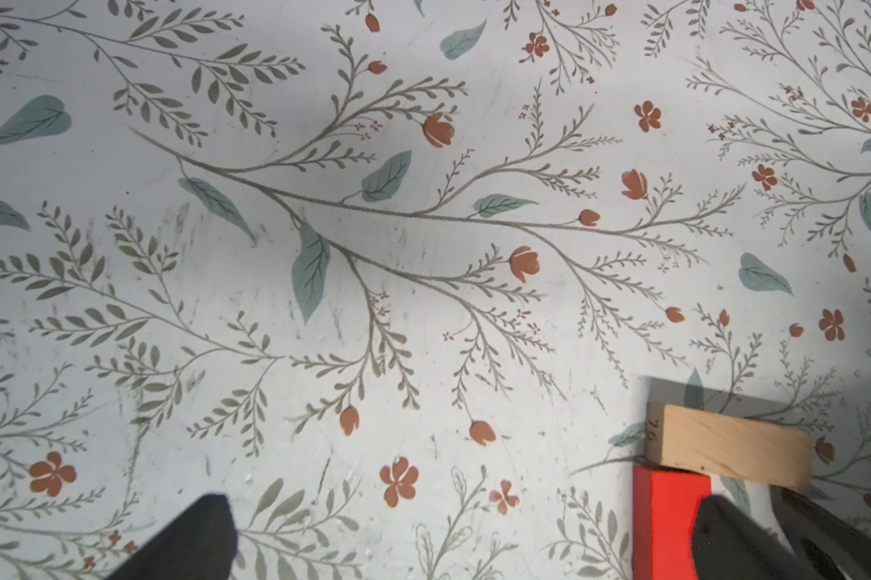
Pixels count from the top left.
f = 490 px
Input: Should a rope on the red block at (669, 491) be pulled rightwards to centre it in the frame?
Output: No
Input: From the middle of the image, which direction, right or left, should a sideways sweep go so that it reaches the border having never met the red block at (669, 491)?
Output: Left
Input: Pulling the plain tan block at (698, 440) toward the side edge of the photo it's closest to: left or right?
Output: Right
